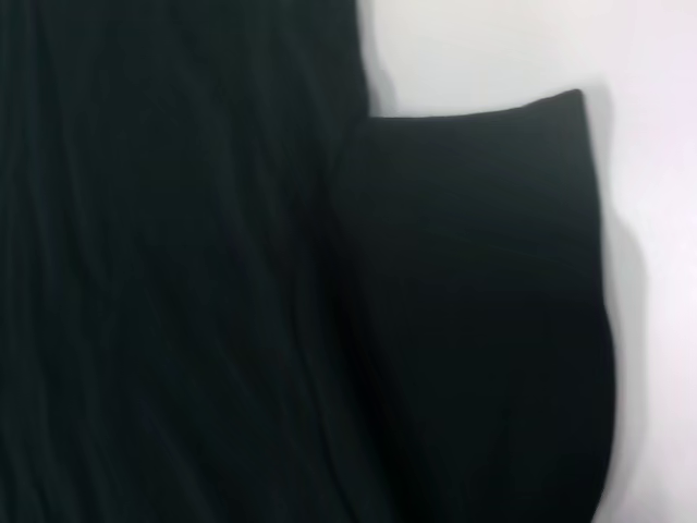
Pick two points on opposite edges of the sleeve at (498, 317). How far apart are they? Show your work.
Real span ~ 8.0 cm
Opposite edges: (371, 336), (605, 303)
Apparent span = sqrt((605 - 371)**2 + (336 - 303)**2) = 236 px
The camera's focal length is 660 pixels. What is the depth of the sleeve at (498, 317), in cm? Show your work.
Distance from the camera = focal length * real span / apparent span = 660 * 8.0 / 236 = 22.4 cm
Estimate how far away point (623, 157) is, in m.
0.202
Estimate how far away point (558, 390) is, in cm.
19.7
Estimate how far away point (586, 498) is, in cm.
18.8
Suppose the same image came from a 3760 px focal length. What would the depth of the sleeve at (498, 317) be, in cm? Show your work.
Distance from the camera = focal length * real span / apparent span = 3760 * 8.0 / 236 = 127.5 cm
